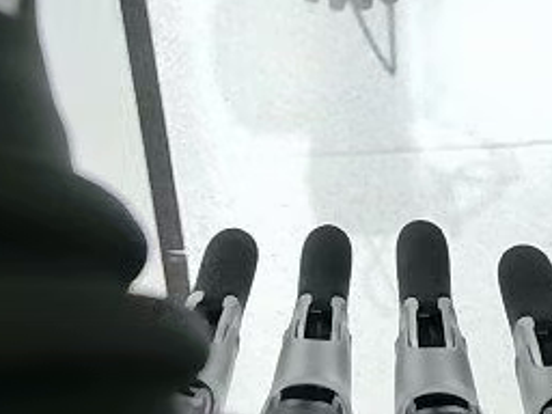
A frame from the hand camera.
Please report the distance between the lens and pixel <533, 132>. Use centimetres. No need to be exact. 59 centimetres or so.
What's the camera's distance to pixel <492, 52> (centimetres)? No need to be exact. 57 centimetres, roughly.
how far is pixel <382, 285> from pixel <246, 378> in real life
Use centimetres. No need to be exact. Approximately 15 centimetres.
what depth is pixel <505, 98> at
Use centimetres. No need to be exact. Around 59 centimetres.
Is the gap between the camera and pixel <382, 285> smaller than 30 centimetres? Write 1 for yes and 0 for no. 0
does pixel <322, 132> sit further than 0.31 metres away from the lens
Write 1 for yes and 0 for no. 1
